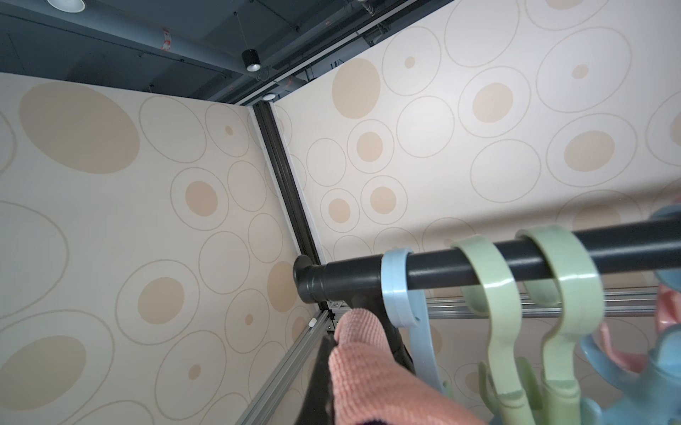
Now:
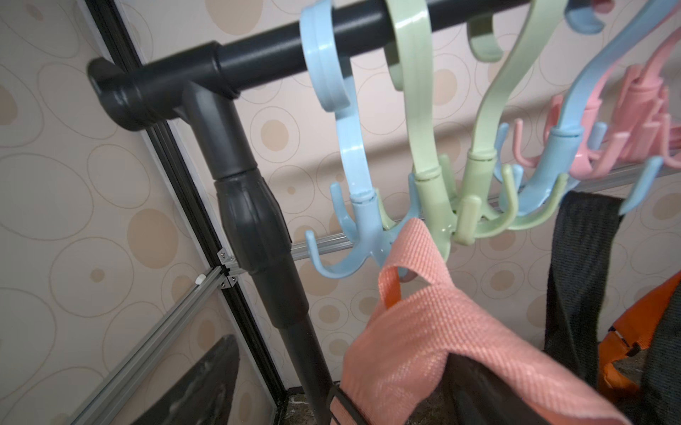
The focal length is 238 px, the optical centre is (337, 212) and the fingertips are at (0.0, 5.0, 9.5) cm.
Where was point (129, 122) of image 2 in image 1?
[311, 298]
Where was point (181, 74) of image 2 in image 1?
[353, 281]
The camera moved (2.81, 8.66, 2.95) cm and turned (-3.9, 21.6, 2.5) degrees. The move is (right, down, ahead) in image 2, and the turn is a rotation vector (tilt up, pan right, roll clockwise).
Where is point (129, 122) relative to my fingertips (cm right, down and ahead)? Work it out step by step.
In image 1: (311, 298)
Lens distortion: small
Corrected for the turn = (311, 298) rotated by (3.9, -21.6, -2.5) degrees = (217, 292)
Shift in y = 292 - 122 = 170 px
Pixels from centre = 292 - 212 = 80 px
Depth = (focal length * move down - pixels from centre * move ahead) / shift = (238 * 8.66 - 80 * 2.95) / 170 = (2061.08 - 236) / 170 = 1825.08 / 170 = 10.7 cm
Right of the camera ~ -9.4 cm
Down from the camera ~ -3.8 cm
From the fingertips = (right, down, depth) - fingertips = (-9.4, -3.8, 10.7) - (0.0, 5.0, 9.5) = (-9.4, -8.8, 1.2) cm
Between the fingers? no
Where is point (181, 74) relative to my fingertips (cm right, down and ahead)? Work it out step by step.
In image 1: (353, 281)
Lens distortion: small
Corrected for the turn = (353, 281) rotated by (3.9, -21.6, -2.5) degrees = (264, 267)
Shift in y = 267 - 74 = 193 px
Pixels from centre = 267 - 212 = 55 px
Depth = (focal length * move down - pixels from centre * move ahead) / shift = (238 * 8.66 - 55 * 2.95) / 193 = (2061.08 - 162.25) / 193 = 1898.83 / 193 = 9.8 cm
Right of the camera ~ -6.5 cm
Down from the camera ~ -5.4 cm
From the fingertips = (right, down, depth) - fingertips = (-6.5, -5.4, 9.8) - (0.0, 5.0, 9.5) = (-6.5, -10.4, 0.3) cm
Between the fingers? no
